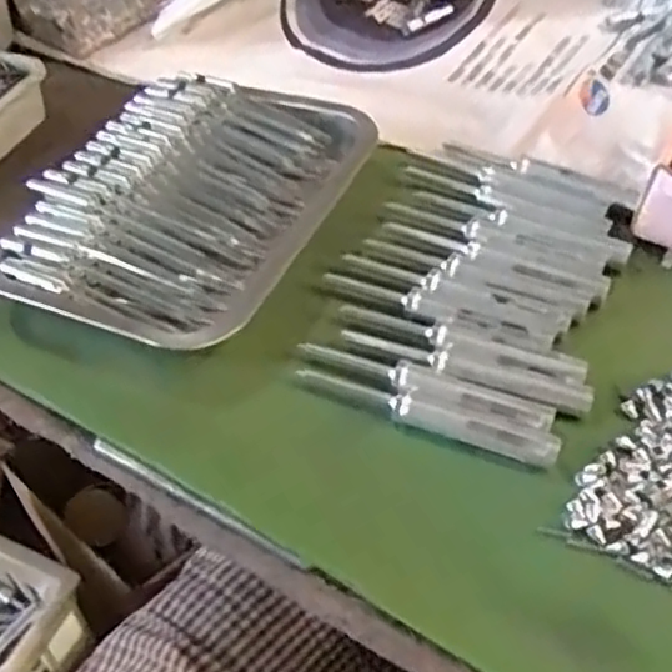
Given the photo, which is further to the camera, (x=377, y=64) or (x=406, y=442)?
(x=377, y=64)

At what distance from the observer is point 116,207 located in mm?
528

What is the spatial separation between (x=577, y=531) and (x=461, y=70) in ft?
1.41

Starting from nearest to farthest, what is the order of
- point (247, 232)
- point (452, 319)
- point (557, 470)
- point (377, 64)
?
1. point (557, 470)
2. point (452, 319)
3. point (247, 232)
4. point (377, 64)

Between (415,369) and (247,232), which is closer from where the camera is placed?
(415,369)

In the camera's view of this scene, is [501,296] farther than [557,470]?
Yes

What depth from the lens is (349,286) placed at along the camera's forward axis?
0.53 metres

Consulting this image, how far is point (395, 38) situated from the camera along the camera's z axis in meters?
0.74

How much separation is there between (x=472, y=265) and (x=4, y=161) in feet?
1.27

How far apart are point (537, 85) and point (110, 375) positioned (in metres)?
0.41

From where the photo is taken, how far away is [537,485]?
0.43m

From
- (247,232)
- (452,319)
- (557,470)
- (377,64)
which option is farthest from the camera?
(377,64)

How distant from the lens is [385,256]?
53.6 cm

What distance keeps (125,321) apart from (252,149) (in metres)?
0.18

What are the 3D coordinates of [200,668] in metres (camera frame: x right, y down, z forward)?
(-0.087, 0.214, 0.513)

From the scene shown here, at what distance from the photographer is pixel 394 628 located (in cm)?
38.5

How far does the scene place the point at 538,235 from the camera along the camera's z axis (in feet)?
1.79

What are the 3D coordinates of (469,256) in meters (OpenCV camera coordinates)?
(0.083, -0.049, 0.535)

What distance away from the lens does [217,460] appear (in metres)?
0.47

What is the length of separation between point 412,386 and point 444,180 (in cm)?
18.4

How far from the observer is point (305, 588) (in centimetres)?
40.1

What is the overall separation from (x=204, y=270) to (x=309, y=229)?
0.07m

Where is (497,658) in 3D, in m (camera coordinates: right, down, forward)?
(0.075, 0.151, 0.382)
